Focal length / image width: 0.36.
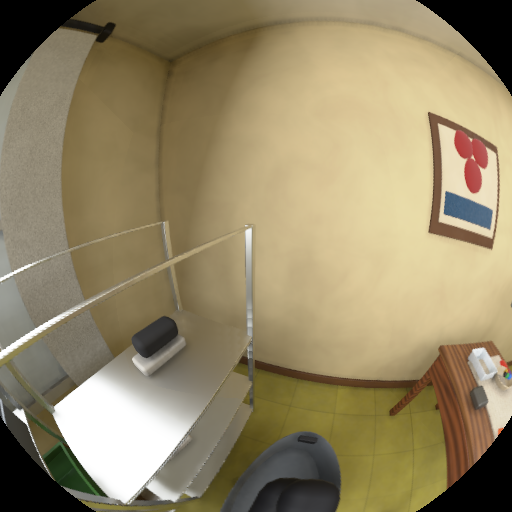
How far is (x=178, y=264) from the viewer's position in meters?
1.344

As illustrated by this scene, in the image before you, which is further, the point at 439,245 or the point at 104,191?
the point at 104,191

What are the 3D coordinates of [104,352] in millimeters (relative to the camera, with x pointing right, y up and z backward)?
(-887, -565, -695)

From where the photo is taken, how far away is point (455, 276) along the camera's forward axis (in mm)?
612

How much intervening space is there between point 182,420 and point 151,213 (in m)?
1.289

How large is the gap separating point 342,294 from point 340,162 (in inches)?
27.88

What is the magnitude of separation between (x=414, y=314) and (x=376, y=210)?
70.8 cm

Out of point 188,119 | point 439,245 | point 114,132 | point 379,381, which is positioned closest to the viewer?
point 439,245

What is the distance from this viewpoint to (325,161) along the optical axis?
76.5 cm

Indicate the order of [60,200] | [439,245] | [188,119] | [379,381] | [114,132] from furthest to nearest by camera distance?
[379,381], [188,119], [114,132], [439,245], [60,200]

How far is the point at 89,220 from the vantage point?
0.726 metres

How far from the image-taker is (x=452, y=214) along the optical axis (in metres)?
0.534

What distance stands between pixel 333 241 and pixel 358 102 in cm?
77.1

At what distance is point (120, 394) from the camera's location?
34.8 cm

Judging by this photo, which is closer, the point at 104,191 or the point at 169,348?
the point at 169,348

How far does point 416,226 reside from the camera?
2.204 ft

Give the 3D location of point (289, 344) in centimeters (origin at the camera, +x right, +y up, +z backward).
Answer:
(24.1, -63.8, -119.1)

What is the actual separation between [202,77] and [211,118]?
1.338 feet

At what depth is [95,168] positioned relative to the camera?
68.0cm

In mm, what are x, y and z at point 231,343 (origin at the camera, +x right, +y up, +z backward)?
(-96, -343, -653)

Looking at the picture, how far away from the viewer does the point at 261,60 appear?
640 mm

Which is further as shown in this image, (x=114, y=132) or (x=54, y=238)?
(x=114, y=132)

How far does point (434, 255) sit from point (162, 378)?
4.520ft
